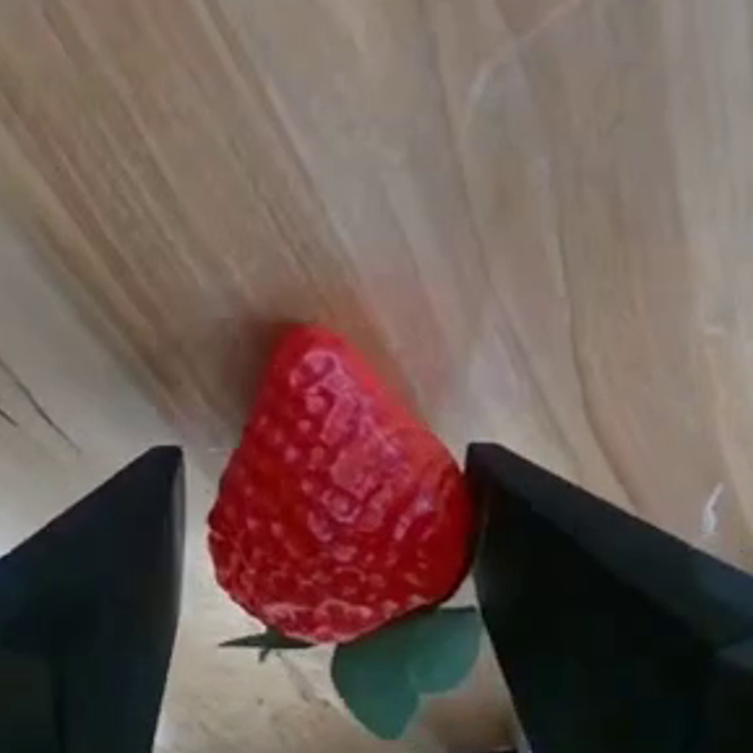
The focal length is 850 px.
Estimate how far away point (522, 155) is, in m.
0.089
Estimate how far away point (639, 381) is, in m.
0.112
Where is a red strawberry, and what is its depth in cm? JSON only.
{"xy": [340, 517], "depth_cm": 9.2}
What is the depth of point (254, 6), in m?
0.078
